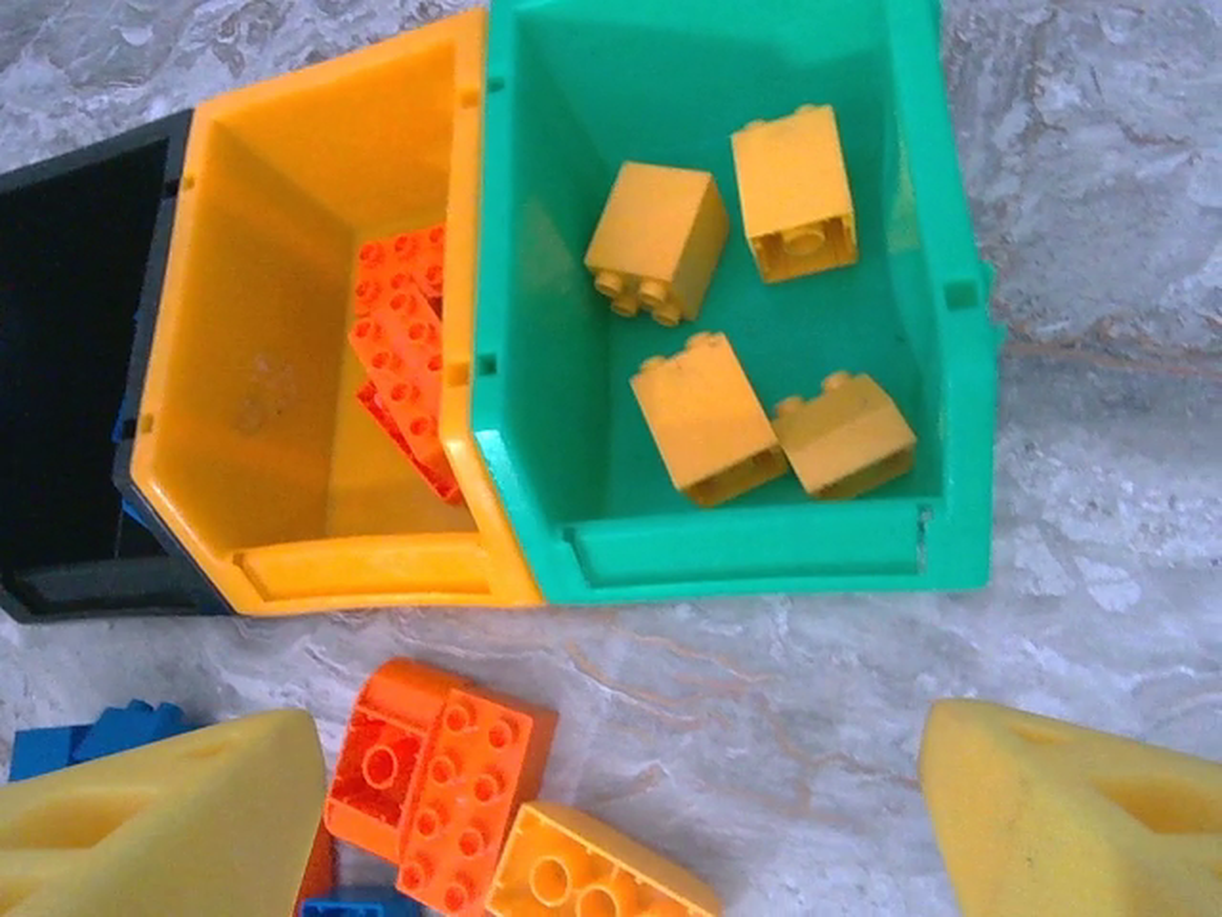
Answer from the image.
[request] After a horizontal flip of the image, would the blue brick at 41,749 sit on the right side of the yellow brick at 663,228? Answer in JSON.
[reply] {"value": "yes"}
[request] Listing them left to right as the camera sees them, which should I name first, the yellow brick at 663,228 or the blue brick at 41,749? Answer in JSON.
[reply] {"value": "the blue brick"}
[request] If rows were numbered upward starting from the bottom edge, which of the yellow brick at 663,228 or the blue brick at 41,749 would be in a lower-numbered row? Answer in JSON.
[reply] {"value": "the blue brick"}
